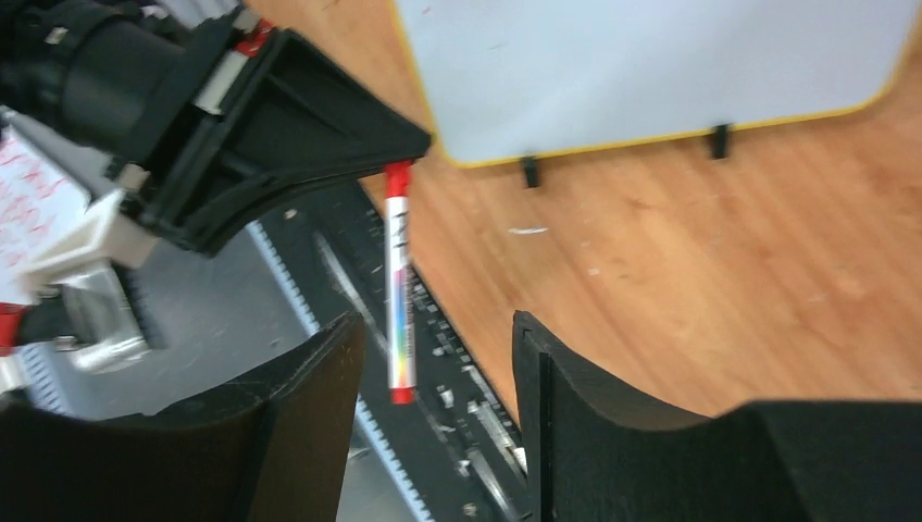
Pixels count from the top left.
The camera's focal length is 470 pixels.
> Lateral offset, tool tip to the marker located at (x=401, y=343)? Report lengths in cm. Count left as positive.
+2.0
> Need the left-right offset of the whiteboard located at (x=551, y=76) wrt the fingertips. Report lengths in cm. Count left as positive.
-7.8
> tcp to the whiteboard located at (x=551, y=76) along the approach axis, how far
Report lengths in cm.
25.9
